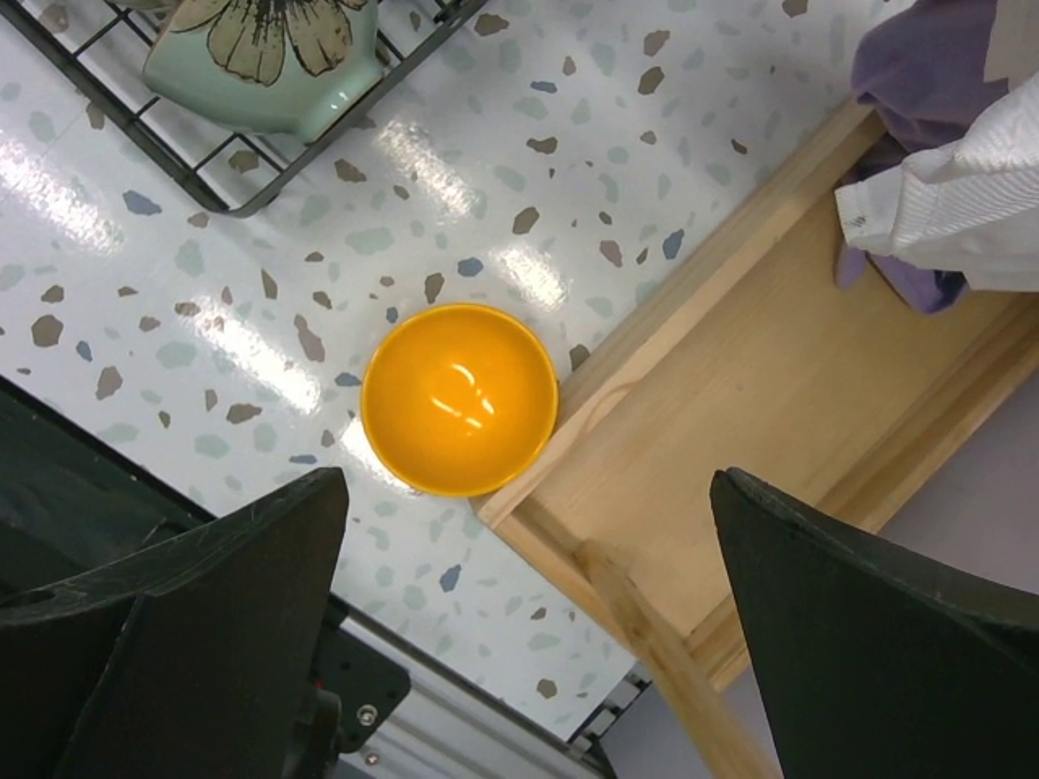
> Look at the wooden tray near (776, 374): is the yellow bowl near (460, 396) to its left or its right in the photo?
Left
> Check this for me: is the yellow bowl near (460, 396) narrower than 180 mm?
Yes
